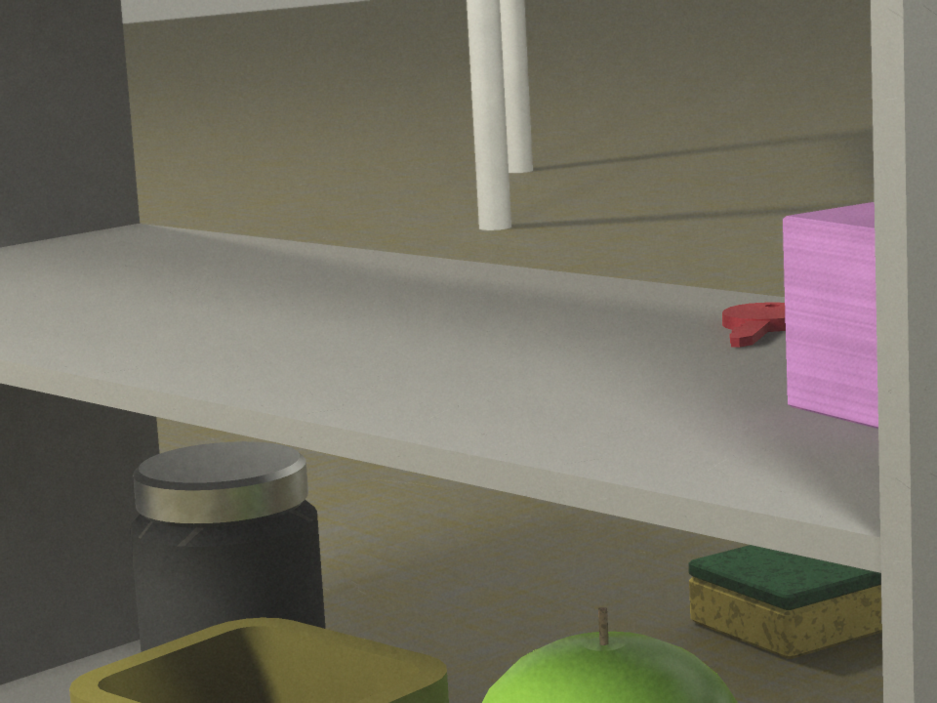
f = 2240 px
- Camera-wise, the jar at (224, 539) or the key at (753, 321), which is closer?
- The key.
- Camera-to-spot at (497, 81) range?
- 189.5 cm.
- Estimate the camera's range to the spot at (169, 159).
- 258.3 cm.
- Compute the norm of the vector from the key at (753, 321) to the jar at (224, 539).
- 21.2 cm.
